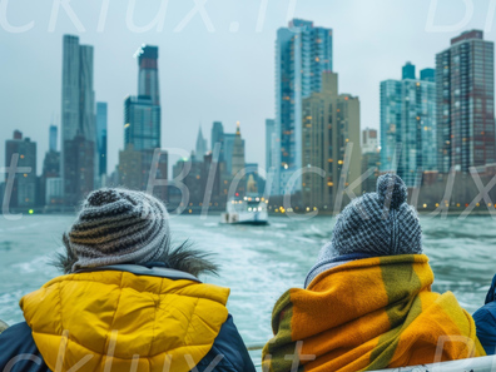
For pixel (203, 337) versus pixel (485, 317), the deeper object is pixel (485, 317).
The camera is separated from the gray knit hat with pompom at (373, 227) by 1.54m.
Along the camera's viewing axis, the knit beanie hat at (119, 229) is 1.50m out.
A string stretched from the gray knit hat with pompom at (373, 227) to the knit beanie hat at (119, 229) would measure 0.61m.
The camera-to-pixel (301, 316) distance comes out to 1.46m.
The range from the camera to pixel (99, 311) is 1.38m.
